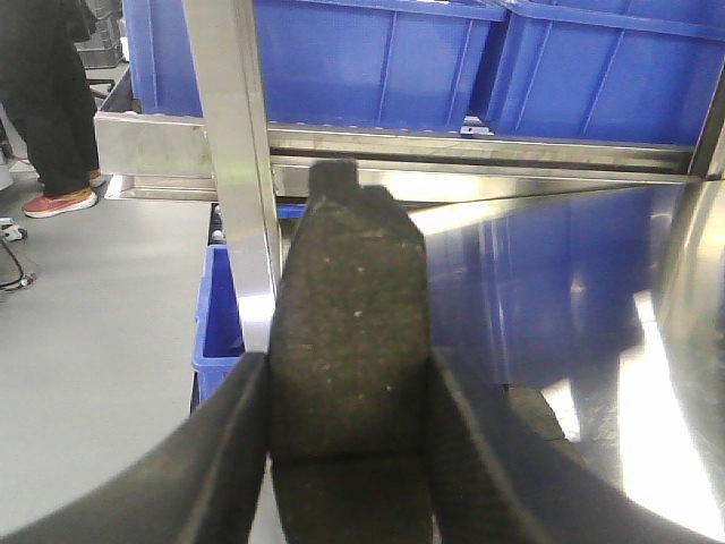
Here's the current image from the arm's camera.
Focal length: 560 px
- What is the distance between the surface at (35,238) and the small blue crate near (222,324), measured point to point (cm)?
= 138.6
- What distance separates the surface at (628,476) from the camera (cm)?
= 37.0
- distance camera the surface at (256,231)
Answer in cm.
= 66.3
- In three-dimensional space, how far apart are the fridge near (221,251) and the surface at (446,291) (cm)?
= no fridge in this image
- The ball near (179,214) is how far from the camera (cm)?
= no ball in view
